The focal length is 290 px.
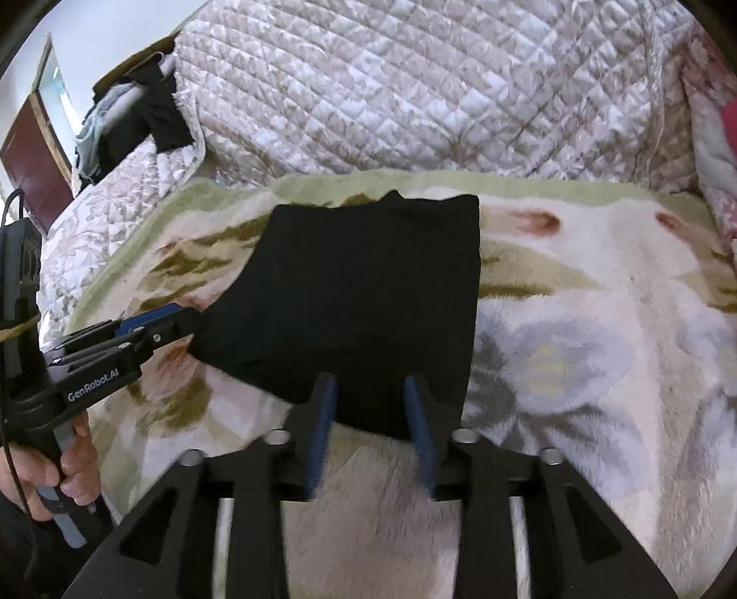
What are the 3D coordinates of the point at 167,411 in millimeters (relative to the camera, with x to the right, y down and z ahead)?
(-177, 97, 197)

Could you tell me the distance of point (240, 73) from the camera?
1.175 feet

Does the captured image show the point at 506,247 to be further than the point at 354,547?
Yes

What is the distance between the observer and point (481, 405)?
15.1 centimetres

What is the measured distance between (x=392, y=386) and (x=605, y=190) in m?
0.34

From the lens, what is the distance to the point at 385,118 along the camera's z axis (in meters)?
0.34

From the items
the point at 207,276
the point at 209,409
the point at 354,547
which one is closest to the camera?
the point at 354,547

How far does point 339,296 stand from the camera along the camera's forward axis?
200 mm

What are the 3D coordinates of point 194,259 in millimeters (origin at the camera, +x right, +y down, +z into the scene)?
(-222, -53, 324)

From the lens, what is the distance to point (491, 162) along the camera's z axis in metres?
0.34

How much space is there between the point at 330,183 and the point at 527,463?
0.40 meters

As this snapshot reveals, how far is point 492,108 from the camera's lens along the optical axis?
0.28m

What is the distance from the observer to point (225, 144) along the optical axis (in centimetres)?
43.8

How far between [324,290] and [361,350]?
6.1 cm

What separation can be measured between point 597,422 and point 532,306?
9.1cm

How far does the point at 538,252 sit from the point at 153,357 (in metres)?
0.40

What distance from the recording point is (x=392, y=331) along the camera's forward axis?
0.17 m

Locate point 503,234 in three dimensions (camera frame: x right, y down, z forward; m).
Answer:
(0.114, -0.056, 0.225)

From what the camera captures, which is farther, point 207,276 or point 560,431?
point 207,276

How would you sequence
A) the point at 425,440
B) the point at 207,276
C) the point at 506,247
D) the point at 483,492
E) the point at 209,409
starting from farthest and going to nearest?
the point at 207,276 > the point at 506,247 > the point at 209,409 > the point at 425,440 > the point at 483,492

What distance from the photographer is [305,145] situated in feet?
1.35
